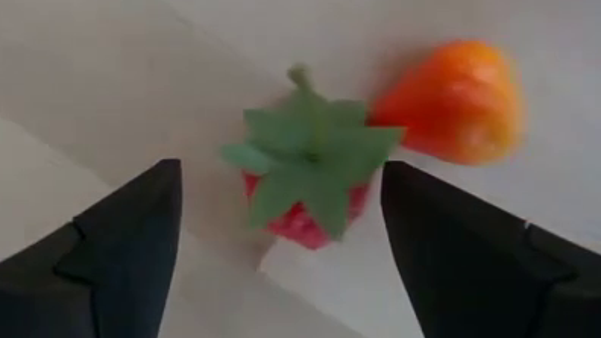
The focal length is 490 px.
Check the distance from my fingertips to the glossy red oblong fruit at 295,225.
Roughly 1.2 centimetres.

